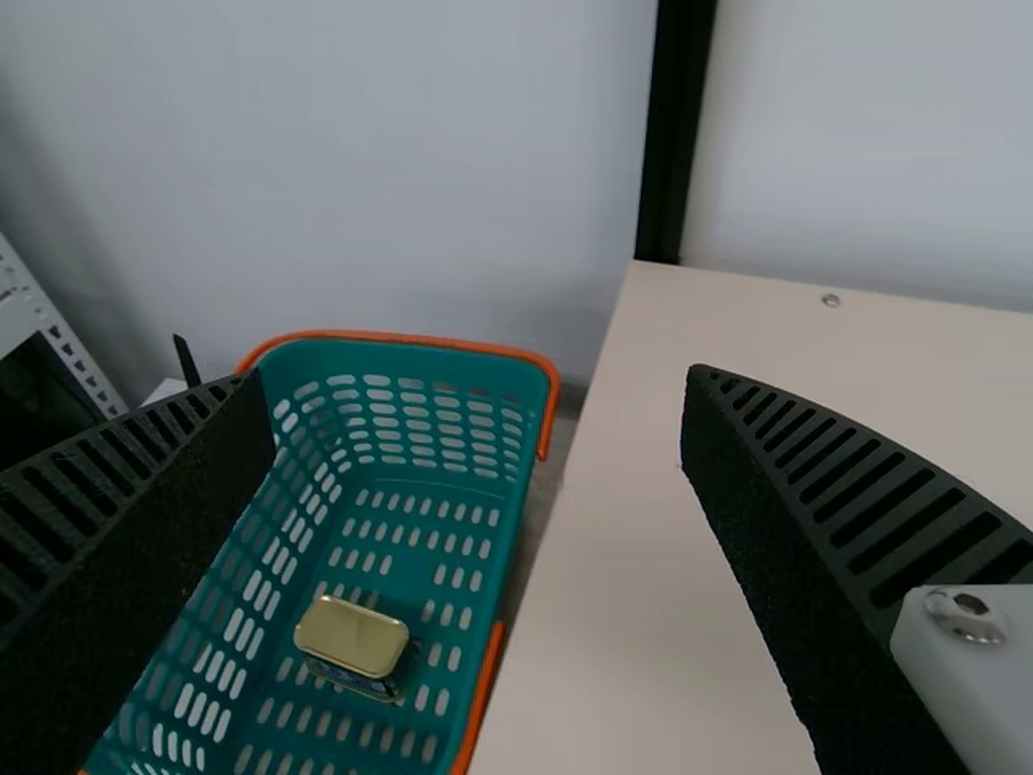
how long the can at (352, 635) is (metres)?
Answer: 0.09 m
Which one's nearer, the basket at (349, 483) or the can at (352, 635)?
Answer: the can
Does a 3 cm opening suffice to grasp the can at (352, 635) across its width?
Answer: no
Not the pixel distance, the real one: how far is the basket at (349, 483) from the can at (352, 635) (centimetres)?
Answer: 19 cm
